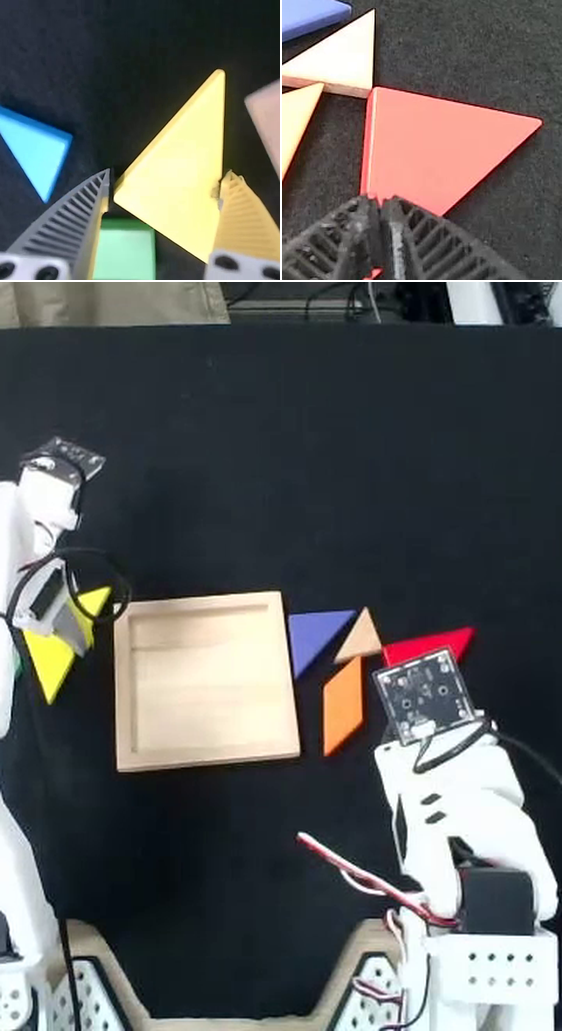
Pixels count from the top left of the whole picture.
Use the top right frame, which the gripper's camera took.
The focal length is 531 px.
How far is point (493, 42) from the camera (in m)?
0.214
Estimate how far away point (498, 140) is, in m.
0.190
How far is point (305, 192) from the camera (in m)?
0.166
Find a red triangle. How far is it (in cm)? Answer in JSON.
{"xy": [429, 147], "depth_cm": 17.9}
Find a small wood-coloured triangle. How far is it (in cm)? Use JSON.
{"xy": [336, 61], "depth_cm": 18.3}
